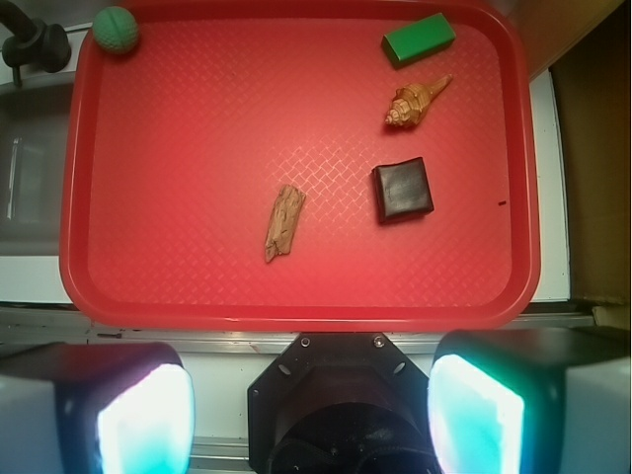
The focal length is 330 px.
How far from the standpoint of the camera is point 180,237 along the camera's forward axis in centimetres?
27.3

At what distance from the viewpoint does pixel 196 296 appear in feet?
0.884

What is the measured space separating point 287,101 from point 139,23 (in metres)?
0.163

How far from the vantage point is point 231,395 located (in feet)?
0.872

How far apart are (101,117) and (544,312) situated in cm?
42.4

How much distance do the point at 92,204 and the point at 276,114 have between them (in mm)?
179

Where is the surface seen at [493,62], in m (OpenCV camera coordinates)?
(0.172, -0.160, 0.275)

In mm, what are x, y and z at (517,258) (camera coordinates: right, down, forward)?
(179, 14, 259)

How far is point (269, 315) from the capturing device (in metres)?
0.257

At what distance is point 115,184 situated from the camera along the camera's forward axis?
0.278m

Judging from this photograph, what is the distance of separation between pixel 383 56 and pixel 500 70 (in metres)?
0.105

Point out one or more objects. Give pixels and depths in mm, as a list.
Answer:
- textured red plastic tray [296, 286]: 268 mm
- wood chip [283, 223]: 258 mm
- green rectangular block [419, 39]: 266 mm
- black rectangular block [402, 191]: 251 mm

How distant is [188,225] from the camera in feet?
0.898

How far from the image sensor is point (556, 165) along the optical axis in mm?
270

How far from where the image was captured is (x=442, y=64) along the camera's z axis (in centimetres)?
27.6
